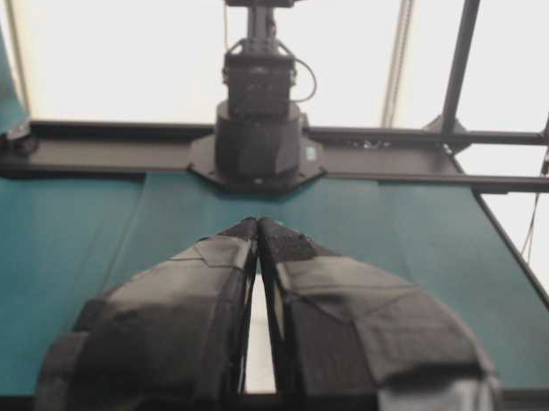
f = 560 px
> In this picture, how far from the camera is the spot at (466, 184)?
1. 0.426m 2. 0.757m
2
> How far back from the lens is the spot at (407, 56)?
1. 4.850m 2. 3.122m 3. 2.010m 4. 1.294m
4
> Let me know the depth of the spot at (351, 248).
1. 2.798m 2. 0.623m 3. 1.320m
2
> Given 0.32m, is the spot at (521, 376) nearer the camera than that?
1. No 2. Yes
1
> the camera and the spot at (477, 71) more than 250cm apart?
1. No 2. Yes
1
